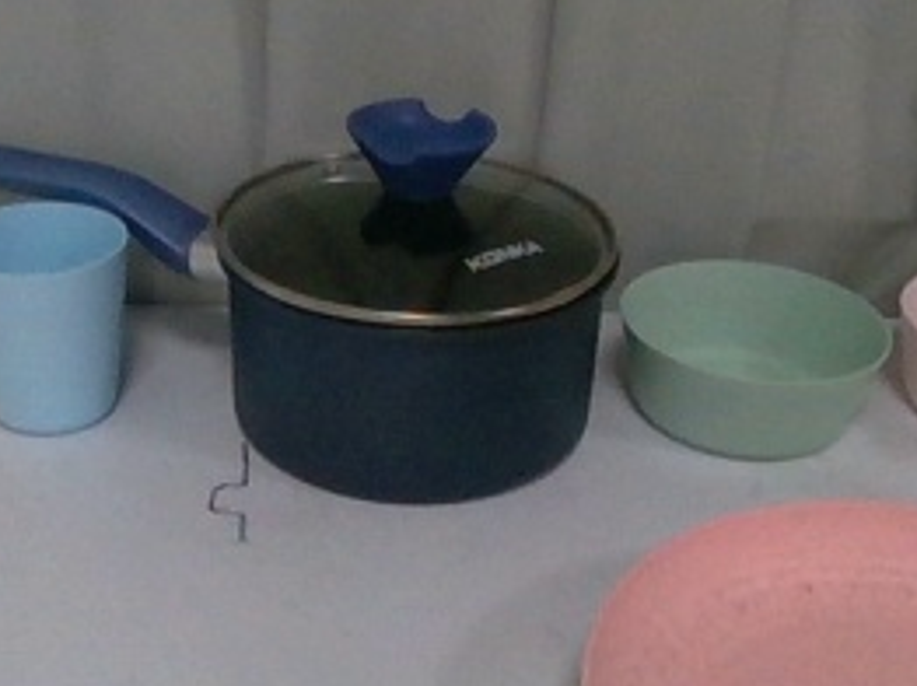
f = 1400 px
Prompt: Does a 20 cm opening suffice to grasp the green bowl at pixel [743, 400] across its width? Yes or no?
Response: yes

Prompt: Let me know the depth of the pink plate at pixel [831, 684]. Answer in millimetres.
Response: 470 mm

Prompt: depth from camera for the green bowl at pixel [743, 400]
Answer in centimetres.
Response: 58.7 cm

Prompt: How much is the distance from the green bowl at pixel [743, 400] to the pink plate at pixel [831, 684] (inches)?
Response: 5.9 in

